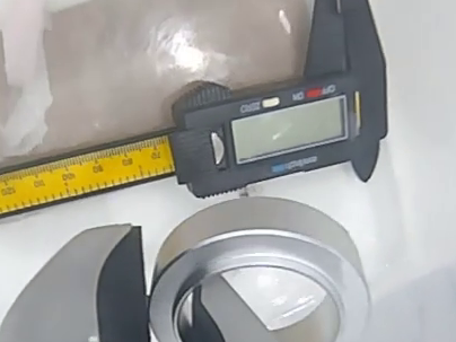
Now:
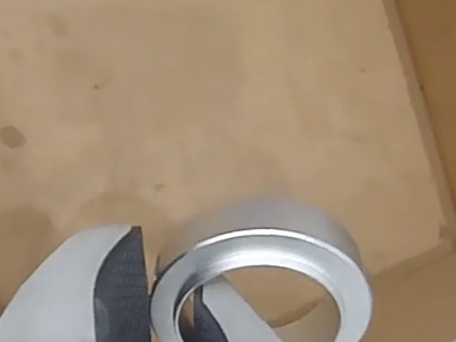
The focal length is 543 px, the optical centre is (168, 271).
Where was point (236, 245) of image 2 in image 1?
moved
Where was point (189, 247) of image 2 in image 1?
moved
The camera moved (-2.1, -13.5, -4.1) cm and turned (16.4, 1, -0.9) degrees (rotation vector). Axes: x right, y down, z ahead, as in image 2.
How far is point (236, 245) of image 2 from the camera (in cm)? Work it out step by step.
In image 1: it moved, so can't triangulate
Depth ≈ 12.0 cm
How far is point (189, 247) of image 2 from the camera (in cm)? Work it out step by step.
In image 1: it moved, so can't triangulate
Depth ≈ 12.4 cm
